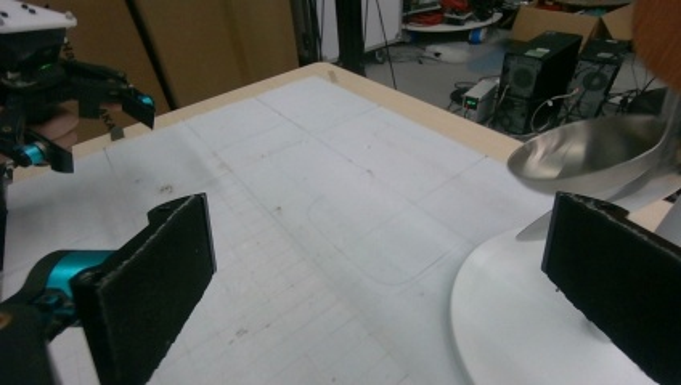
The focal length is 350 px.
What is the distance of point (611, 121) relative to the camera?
18.5 centimetres

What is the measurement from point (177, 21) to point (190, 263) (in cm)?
192.9

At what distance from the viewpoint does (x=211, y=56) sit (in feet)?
5.984

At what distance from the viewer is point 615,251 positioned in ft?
0.236

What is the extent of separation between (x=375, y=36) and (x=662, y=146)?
2540 mm

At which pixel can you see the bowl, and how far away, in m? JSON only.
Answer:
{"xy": [590, 161], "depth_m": 0.184}

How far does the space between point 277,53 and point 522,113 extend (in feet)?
4.474

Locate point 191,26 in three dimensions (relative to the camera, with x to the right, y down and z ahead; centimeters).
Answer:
(-73.1, -81.1, 170.1)

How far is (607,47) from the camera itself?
1512 mm

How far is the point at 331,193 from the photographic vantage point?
40.1cm

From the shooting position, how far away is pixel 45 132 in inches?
12.52

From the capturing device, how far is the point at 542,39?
1.615m

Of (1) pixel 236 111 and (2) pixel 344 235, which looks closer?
(2) pixel 344 235

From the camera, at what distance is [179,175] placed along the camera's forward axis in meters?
0.457

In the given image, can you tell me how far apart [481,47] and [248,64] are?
178.2 centimetres

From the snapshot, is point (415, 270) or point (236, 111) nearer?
point (415, 270)

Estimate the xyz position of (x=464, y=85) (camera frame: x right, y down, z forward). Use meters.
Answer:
(0.772, -0.659, 2.167)

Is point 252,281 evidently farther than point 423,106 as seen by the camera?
No
